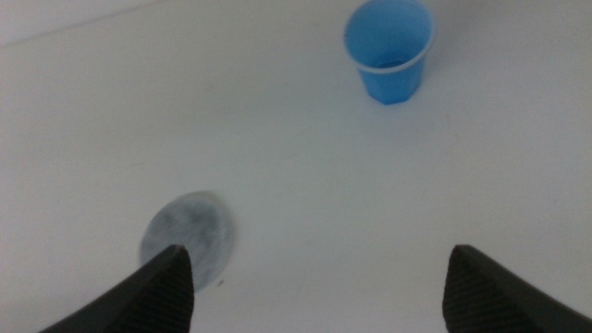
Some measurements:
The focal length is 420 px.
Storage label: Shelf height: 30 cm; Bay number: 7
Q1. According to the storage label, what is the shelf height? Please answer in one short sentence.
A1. The shelf height is 30 cm.

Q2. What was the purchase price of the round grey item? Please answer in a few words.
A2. The photo cannot show that.

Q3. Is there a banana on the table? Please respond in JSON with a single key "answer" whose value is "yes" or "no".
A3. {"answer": "no"}

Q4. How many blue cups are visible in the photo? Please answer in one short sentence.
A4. There is one blue cup visible.

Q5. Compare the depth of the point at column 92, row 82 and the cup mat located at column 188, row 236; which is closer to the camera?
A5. The cup mat located at column 188, row 236

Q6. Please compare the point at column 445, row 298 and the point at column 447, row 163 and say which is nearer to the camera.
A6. The point at column 445, row 298

